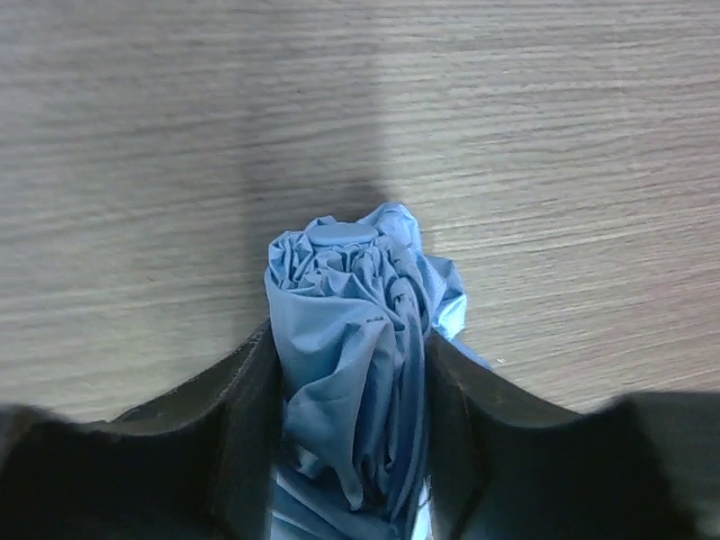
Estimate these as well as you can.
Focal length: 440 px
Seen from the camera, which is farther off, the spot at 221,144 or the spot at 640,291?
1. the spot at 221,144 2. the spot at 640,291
2

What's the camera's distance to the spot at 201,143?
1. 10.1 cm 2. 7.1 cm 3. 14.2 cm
3

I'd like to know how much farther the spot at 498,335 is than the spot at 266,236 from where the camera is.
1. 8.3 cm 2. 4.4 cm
2

